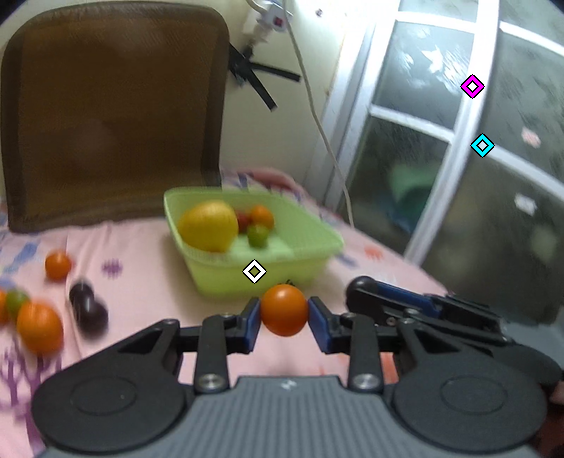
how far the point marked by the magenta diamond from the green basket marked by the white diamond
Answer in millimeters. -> Looks like 494 millimetres.
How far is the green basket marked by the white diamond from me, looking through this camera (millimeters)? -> It's about 218 millimetres away.
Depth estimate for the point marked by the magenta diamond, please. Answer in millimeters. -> Around 328 millimetres.
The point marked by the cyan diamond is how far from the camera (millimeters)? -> 354 millimetres or so.
